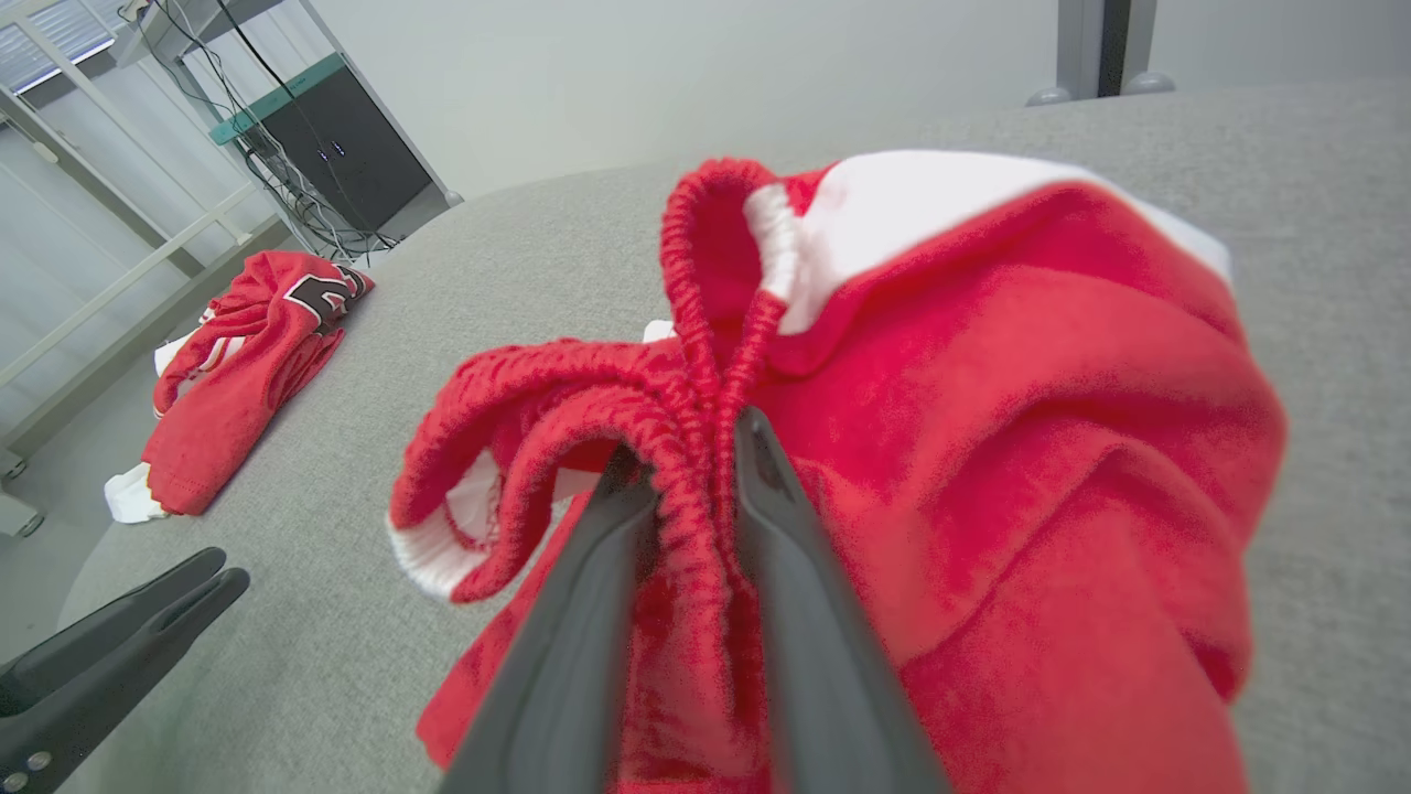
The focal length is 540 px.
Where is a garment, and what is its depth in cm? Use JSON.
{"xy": [257, 351], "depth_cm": 34.3}
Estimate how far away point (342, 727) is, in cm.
16.4
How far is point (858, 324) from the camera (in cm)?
11.6
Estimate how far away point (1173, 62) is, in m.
0.430
